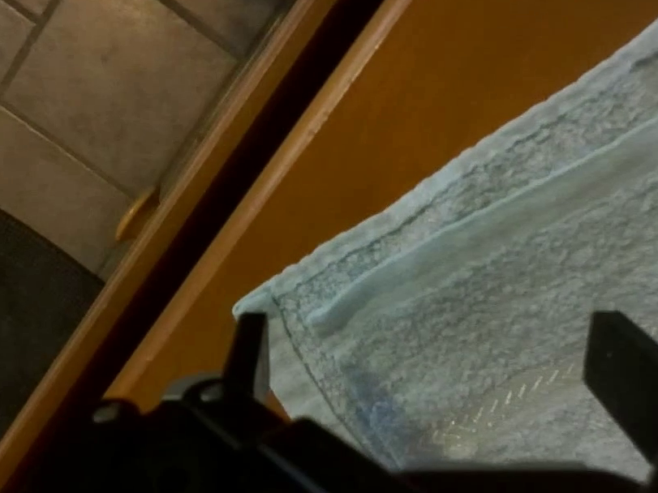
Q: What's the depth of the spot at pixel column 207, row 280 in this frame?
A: 0.204 metres
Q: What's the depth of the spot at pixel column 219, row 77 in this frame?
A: 1.050 metres
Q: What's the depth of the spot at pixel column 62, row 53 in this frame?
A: 1.029 metres
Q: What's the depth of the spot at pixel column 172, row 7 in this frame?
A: 1.016 metres
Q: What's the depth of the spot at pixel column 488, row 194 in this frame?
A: 0.192 metres
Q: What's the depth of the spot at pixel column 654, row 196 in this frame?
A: 0.194 metres
